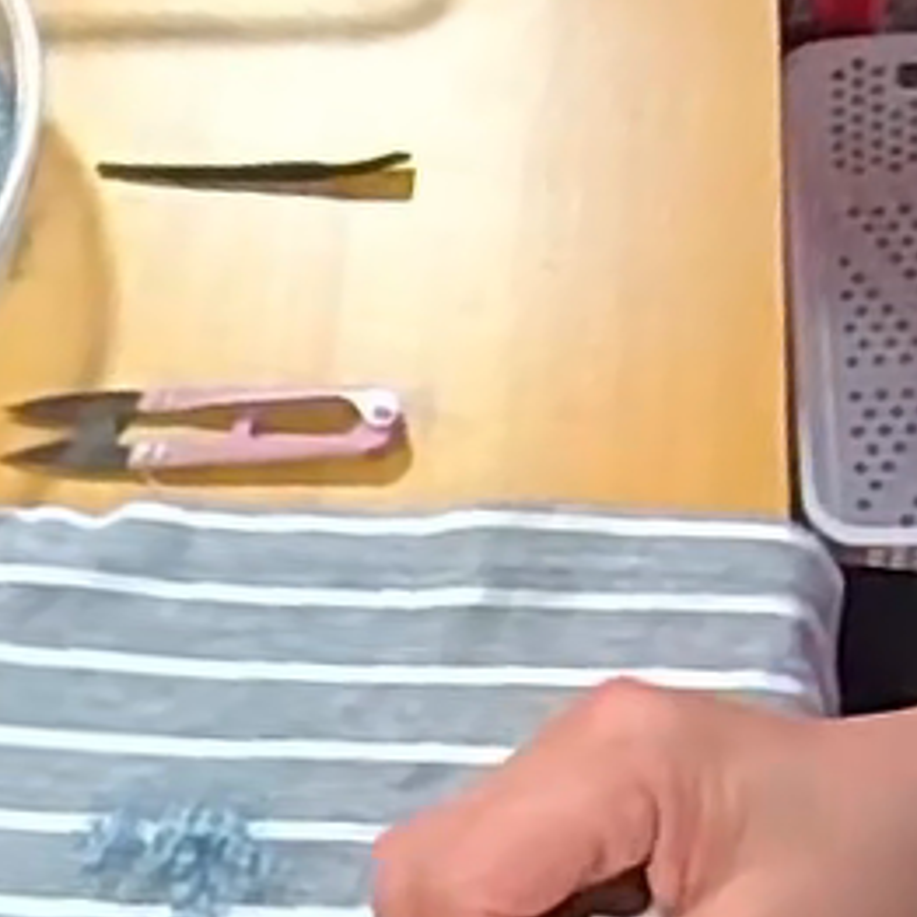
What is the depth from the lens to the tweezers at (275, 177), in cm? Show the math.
Edge pixels: (99, 177), (416, 177)
True span parallel to the image plane ~ 8.9 cm
Span in the image = 416 - 99 = 317 px
Focal length ~ 2000 px
Distance = focal length * true span / span in the image = 2000 * 8.9 / 317 = 56.2 cm
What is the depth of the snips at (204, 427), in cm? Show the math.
Edge pixels: (14, 422), (406, 422)
True span parallel to the image plane ~ 10.1 cm
Span in the image = 406 - 14 = 392 px
Distance = focal length * true span / span in the image = 2000 * 10.1 / 392 = 51.5 cm
